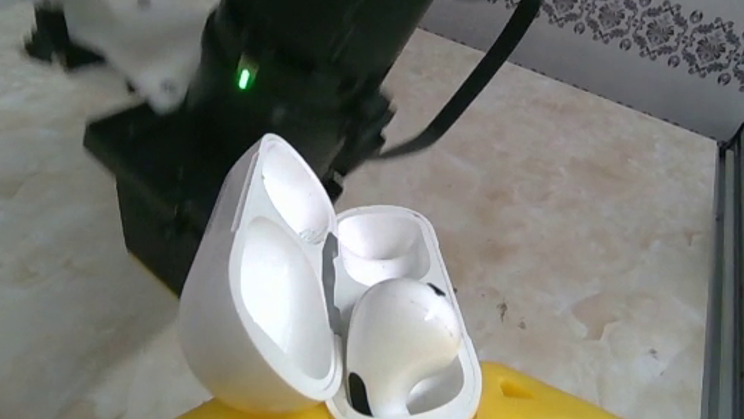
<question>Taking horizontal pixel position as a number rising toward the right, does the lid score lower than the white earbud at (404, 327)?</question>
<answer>Yes</answer>
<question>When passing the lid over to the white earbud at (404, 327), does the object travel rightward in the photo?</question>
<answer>Yes</answer>
